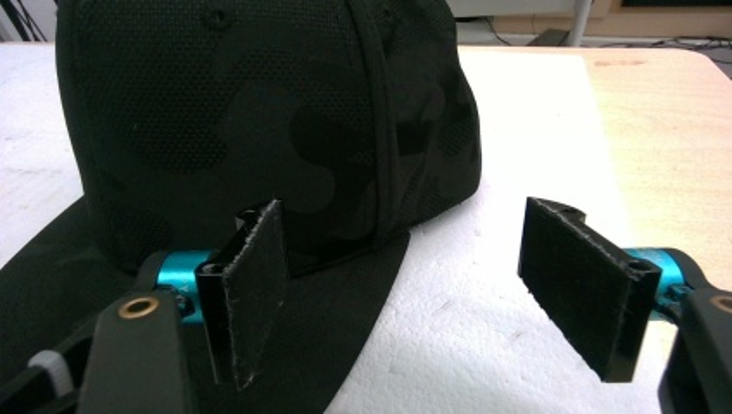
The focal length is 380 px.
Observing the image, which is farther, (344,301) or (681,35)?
(681,35)

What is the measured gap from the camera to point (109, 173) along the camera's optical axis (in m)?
0.149

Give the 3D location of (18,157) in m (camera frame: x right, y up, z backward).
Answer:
(-0.251, 0.035, -0.270)

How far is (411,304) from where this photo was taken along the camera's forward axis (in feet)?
0.487

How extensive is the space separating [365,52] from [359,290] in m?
0.094

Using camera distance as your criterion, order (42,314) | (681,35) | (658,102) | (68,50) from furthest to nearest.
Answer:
(681,35) → (658,102) → (42,314) → (68,50)

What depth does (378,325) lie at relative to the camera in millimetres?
144

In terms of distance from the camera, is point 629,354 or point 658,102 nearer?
point 629,354

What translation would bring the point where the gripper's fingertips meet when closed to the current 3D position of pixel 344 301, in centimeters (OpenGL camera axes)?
(-1.7, -3.2, -4.2)

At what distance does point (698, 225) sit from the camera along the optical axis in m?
0.166

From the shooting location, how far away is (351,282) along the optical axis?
0.529 feet

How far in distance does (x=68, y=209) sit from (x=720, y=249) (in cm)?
32.5

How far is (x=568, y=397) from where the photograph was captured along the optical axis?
0.118 m

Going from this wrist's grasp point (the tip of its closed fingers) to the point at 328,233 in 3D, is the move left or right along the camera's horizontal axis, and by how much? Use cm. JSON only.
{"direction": "left", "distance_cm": 2.5}

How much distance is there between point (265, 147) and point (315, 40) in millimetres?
43

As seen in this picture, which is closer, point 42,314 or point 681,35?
point 42,314

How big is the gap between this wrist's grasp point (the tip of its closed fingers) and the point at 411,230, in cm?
7.0

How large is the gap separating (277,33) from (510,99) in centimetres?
19.2

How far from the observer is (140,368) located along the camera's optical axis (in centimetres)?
5.0

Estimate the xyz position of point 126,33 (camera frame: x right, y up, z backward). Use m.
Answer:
(-0.081, 0.059, -0.126)

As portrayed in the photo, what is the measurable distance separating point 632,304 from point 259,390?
0.377 ft

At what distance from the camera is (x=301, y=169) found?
151 millimetres

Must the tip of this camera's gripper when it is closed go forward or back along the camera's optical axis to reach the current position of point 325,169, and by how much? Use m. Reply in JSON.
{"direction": "forward", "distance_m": 0.040}

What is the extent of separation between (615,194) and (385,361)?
14.3 cm

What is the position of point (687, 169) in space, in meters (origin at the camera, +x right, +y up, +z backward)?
(0.169, 0.019, -0.195)

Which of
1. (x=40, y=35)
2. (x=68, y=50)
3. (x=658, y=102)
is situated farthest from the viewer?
(x=40, y=35)

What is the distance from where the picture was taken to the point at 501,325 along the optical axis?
13.9 centimetres
